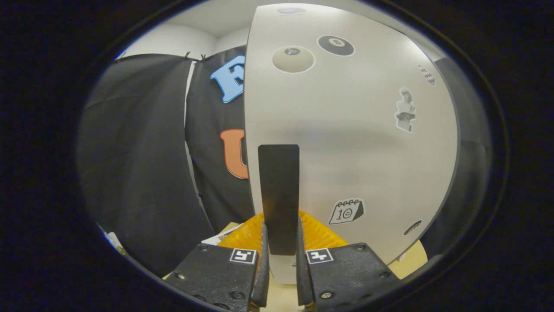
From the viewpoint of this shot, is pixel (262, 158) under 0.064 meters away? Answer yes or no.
no
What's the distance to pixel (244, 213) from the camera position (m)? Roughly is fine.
0.75 meters.
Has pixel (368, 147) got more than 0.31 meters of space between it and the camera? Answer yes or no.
no
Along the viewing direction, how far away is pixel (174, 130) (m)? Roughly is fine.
It's 0.64 meters away.
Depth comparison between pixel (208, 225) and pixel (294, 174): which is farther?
Pixel (208, 225).
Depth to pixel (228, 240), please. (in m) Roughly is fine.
0.09 meters.
